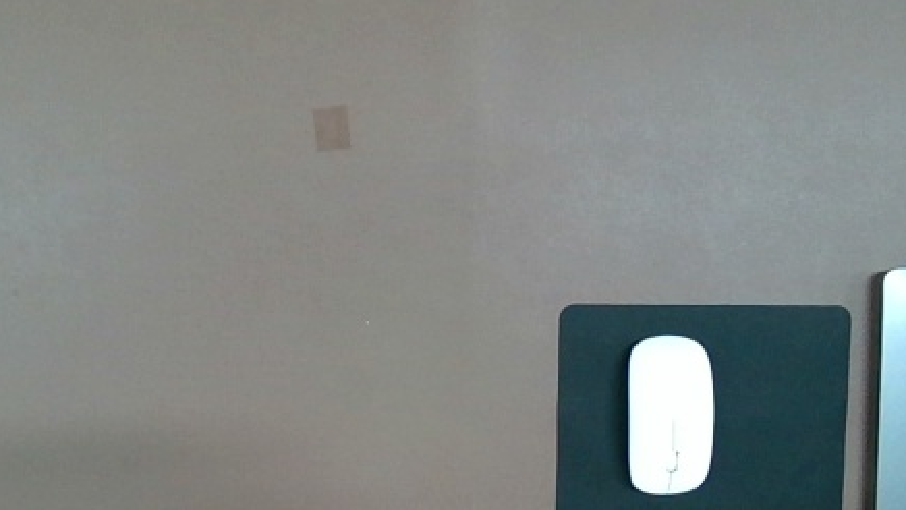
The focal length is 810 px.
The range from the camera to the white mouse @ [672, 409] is 56.3 cm.
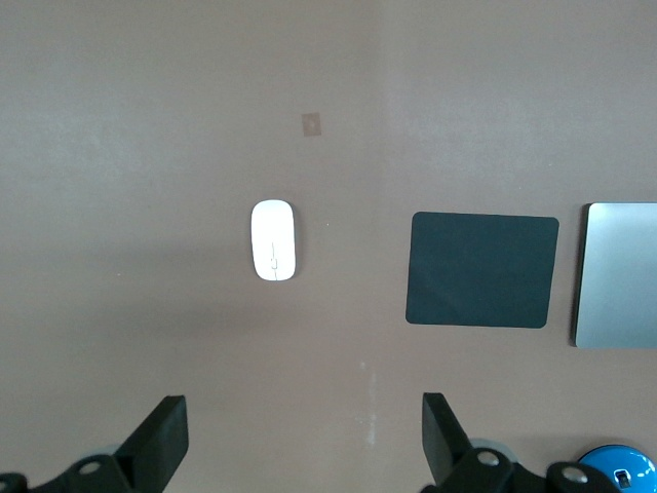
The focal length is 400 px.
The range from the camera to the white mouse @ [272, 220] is 54.6 cm.
